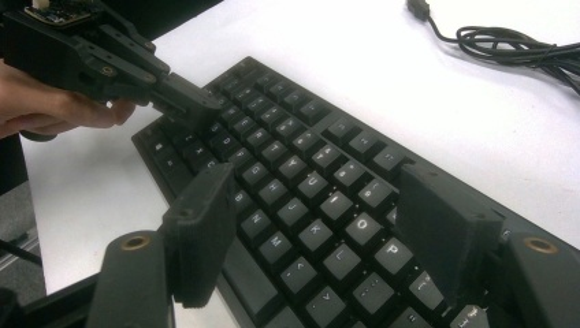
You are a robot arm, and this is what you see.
Depth to the spot at 81,18, please.
[A] 30.7 cm
[B] 18.3 cm
[B] 18.3 cm
Depth to the spot at 491,19, please.
[A] 25.8 cm
[B] 12.7 cm
[A] 25.8 cm
Depth to the spot at 257,267, please.
[A] 7.6 cm
[B] 14.9 cm
[C] 3.8 cm
[D] 1.9 cm
[B] 14.9 cm
